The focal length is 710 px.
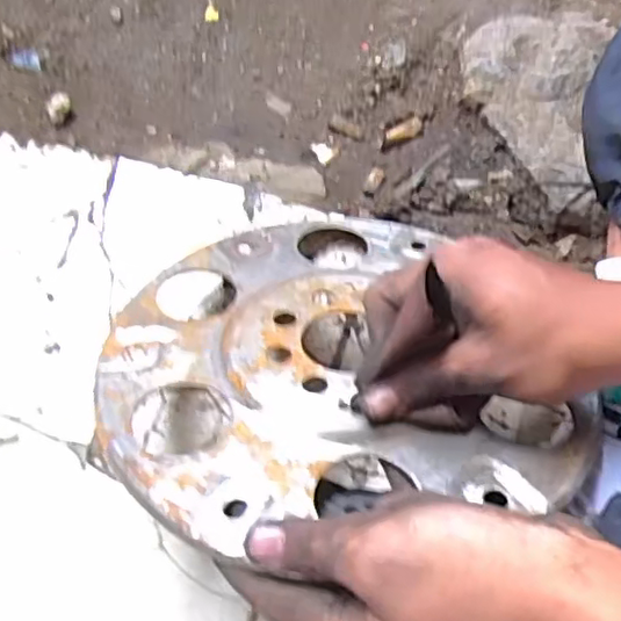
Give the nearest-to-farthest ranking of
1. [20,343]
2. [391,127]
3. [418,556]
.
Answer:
1. [418,556]
2. [20,343]
3. [391,127]

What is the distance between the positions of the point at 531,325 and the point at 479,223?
8.32 inches

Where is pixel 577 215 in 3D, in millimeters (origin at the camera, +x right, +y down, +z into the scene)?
(183, -65, 483)

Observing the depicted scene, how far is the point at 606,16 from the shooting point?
0.56 metres

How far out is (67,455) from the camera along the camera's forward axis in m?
0.45

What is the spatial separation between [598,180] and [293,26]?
0.978 ft

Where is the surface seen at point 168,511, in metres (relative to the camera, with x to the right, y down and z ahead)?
(-0.061, 0.087, 0.312)

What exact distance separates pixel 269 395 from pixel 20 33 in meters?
0.42

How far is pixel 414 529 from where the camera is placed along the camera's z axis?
0.820 ft

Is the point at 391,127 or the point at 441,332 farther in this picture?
the point at 391,127

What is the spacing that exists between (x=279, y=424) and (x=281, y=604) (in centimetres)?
8.6

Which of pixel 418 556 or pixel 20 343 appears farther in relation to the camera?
pixel 20 343

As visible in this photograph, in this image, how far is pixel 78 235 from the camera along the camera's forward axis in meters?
0.51

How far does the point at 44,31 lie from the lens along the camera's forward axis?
1.916 feet

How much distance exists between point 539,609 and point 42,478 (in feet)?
1.04

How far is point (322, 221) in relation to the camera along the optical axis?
499 mm

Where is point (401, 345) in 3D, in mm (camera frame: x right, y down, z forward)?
(42, 16, 330)

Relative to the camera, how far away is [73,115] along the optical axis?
1.793ft

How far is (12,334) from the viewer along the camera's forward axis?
1.561ft

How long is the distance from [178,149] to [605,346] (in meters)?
0.35

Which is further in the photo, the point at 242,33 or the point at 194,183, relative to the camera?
the point at 242,33

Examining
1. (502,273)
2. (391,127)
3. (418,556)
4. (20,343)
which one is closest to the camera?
(418,556)

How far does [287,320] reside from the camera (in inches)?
15.85
